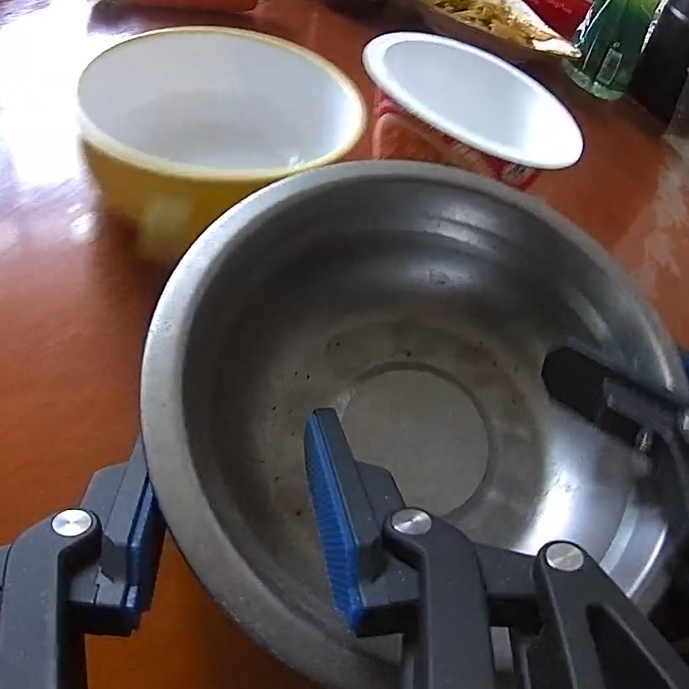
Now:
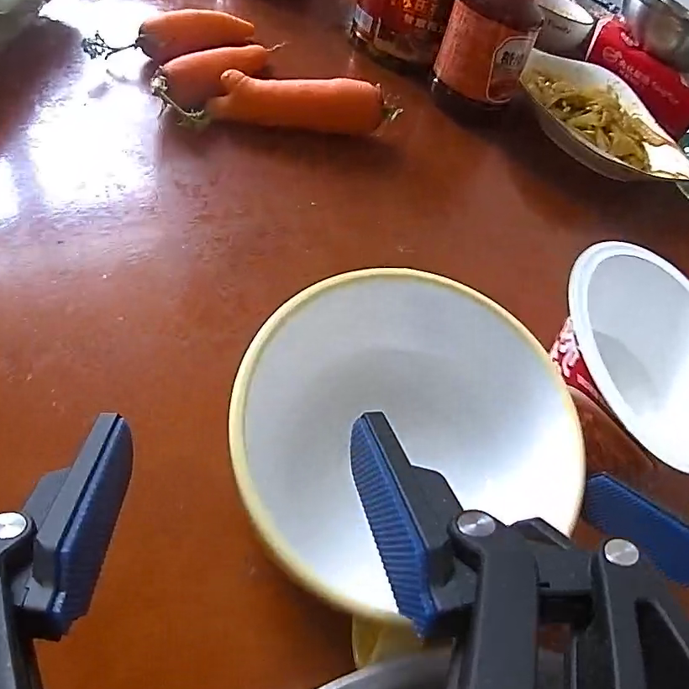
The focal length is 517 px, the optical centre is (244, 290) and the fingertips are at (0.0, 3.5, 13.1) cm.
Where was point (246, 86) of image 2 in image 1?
out of view
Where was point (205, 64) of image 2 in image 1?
out of view
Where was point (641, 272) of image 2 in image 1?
[464, 60]
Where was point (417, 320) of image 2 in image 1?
[240, 70]
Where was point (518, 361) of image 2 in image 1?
[322, 90]
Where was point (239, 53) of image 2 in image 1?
out of view
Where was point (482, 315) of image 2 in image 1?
[289, 60]
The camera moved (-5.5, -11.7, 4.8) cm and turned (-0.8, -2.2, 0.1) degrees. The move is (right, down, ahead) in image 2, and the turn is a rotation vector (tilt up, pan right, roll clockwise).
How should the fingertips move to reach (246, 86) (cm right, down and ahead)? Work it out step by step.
Match in image 1: out of view, so can't triangulate
Depth ≈ 27.2 cm
Right of the camera ≈ 0.1 cm
Down from the camera ≈ -11.3 cm
From the fingertips = (right, down, depth) - fingertips = (0.1, -11.3, 27.2) - (0.0, 3.5, 13.1) = (0.1, -14.8, 14.1) cm
Between the fingers? no
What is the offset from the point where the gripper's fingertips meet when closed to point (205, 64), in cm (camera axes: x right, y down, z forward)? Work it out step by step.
Match in image 1: out of view, so can't triangulate
Depth ≈ 27.6 cm
Right of the camera ≈ -2.3 cm
Down from the camera ≈ -13.0 cm
From the fingertips = (right, down, depth) - fingertips = (-2.3, -13.0, 27.6) - (0.0, 3.5, 13.1) = (-2.3, -16.5, 14.5) cm
Between the fingers? no
